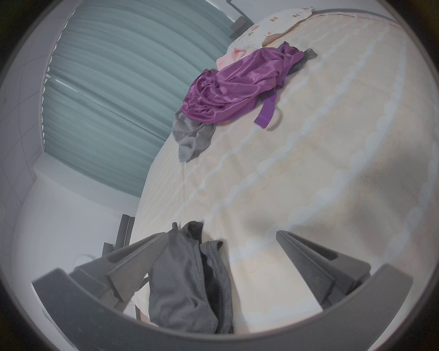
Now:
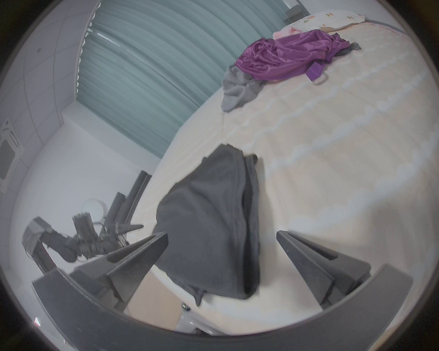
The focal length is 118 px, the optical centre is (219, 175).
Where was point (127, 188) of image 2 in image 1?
[112, 237]
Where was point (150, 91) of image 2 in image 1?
[114, 133]
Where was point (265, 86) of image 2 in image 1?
[217, 128]
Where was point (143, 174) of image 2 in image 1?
[126, 218]
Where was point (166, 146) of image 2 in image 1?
[141, 184]
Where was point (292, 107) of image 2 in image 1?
[245, 171]
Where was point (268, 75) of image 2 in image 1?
[216, 120]
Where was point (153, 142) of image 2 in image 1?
[127, 183]
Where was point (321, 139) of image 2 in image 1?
[277, 230]
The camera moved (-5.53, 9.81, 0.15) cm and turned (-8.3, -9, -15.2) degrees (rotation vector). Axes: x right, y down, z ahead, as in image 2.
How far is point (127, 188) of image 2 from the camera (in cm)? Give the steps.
Match in image 1: (112, 237)
Lens distortion: too large to triangulate
Depth by eye ≈ 200.9 cm
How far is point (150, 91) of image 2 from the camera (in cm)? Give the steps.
Match in image 1: (114, 133)
Lens distortion: too large to triangulate
Depth by eye ≈ 137.2 cm
